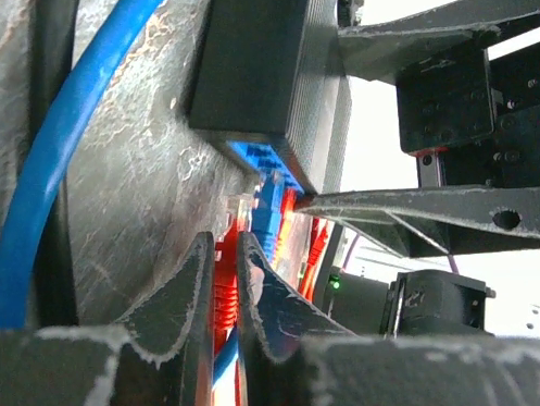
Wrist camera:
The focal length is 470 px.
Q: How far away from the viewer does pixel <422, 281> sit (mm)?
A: 460
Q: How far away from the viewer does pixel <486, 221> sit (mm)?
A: 189
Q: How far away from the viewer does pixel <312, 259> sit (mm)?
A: 349
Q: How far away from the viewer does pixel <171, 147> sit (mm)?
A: 130
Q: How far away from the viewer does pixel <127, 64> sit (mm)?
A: 102
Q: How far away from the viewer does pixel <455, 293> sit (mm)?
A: 449
